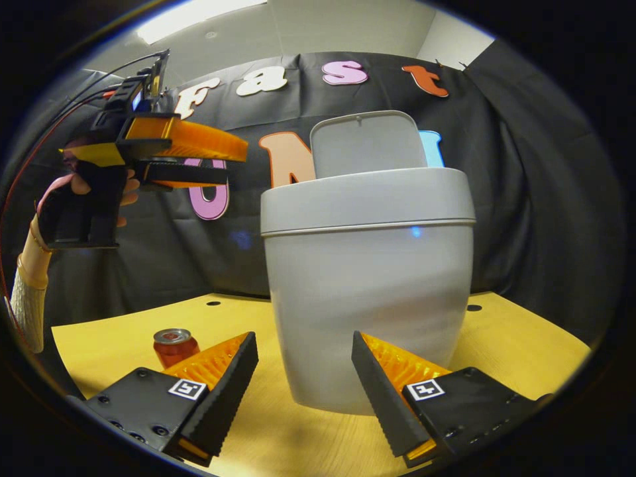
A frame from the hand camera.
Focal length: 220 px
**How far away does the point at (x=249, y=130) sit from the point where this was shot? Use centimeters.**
About 63.8 centimeters.

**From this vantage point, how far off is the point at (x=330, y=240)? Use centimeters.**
About 16.3 centimeters.

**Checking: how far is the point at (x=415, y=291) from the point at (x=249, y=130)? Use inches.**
About 30.0 inches.

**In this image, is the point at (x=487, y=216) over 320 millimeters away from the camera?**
Yes.

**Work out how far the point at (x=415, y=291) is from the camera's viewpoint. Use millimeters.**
About 149 millimeters.

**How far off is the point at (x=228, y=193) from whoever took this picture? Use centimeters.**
About 67.5 centimeters.

